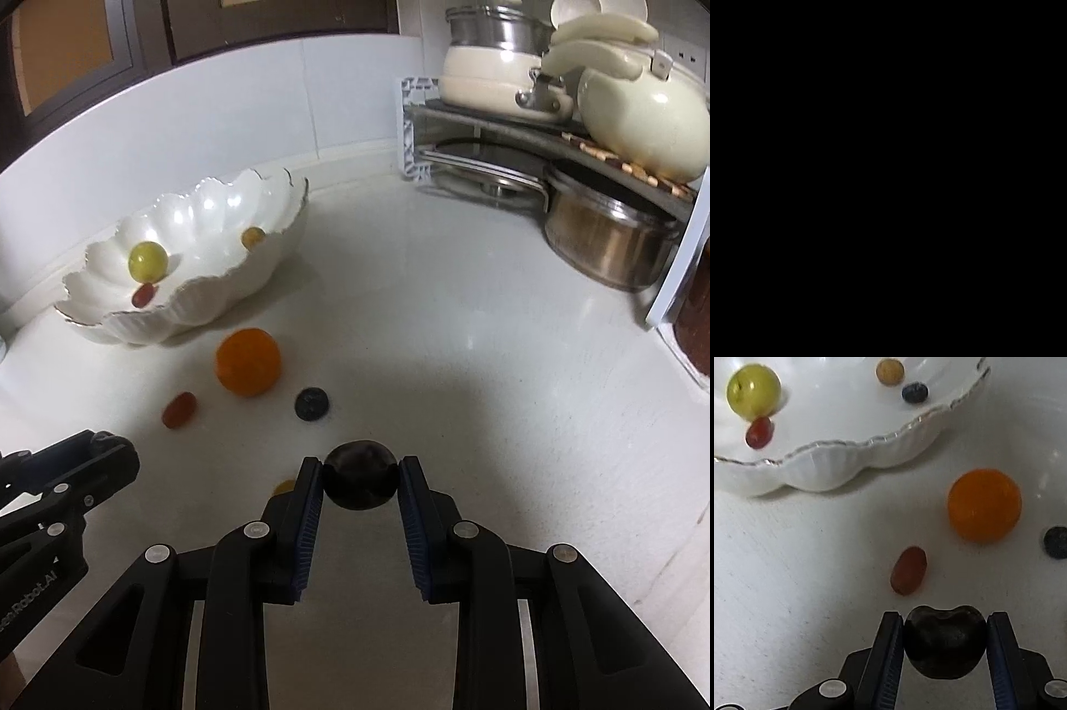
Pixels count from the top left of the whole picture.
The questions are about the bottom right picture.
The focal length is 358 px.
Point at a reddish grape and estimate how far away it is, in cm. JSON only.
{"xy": [908, 570], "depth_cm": 19.3}
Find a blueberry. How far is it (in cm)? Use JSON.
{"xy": [914, 393], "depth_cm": 28.5}
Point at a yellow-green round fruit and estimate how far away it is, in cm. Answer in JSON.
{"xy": [753, 390], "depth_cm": 24.2}
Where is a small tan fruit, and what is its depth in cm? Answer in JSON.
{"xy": [889, 371], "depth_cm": 29.9}
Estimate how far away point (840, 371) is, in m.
0.327
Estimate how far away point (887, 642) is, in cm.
9.9
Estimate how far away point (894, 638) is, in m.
0.103
